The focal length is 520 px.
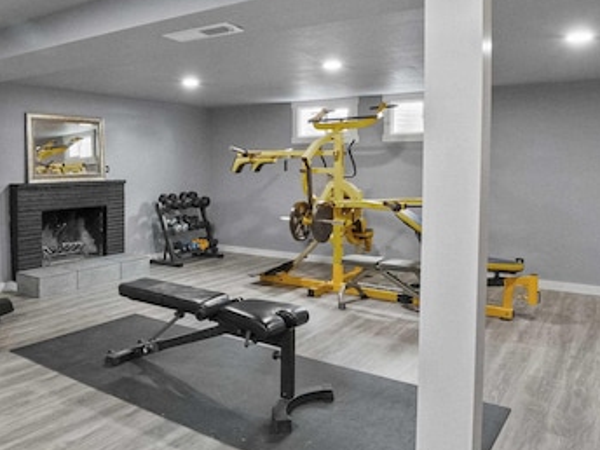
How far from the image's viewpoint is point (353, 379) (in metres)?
3.55

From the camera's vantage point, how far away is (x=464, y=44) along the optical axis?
1.69 metres

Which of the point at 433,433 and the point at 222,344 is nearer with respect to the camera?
the point at 433,433

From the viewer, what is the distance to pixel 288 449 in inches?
105

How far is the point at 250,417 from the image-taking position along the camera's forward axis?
296cm

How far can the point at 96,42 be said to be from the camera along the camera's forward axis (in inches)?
106

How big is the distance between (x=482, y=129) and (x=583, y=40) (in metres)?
2.75

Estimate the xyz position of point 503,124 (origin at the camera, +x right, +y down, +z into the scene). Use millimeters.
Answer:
(2238, -1157, 6211)

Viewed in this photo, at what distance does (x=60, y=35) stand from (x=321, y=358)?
278 cm

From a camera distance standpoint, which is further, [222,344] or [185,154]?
[185,154]

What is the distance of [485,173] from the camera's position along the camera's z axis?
5.77 feet

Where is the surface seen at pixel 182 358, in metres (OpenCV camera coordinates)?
(-0.87, 0.96, 3.77)

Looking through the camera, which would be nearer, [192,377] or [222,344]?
[192,377]

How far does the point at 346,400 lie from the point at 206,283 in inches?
119

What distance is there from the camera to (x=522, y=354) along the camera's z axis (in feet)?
13.6

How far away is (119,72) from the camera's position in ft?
15.2

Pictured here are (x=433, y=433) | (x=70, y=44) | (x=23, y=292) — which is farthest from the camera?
(x=23, y=292)

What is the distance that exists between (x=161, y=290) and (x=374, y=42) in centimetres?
229

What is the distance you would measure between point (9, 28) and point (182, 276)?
3812 millimetres

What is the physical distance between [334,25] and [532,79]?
10.8ft

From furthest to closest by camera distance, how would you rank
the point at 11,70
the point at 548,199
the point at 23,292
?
the point at 548,199 → the point at 23,292 → the point at 11,70

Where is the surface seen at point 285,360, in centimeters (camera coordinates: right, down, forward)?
(-10, 75, 300)

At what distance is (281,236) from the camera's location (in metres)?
7.65
